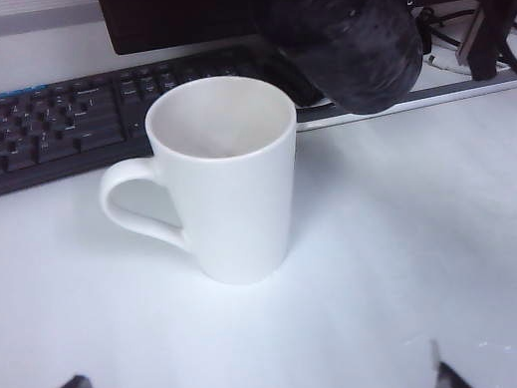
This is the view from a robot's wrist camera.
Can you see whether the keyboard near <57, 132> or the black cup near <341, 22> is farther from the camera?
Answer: keyboard
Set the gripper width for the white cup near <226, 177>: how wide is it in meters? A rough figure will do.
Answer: 0.10
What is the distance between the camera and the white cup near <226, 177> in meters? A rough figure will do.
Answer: 0.24
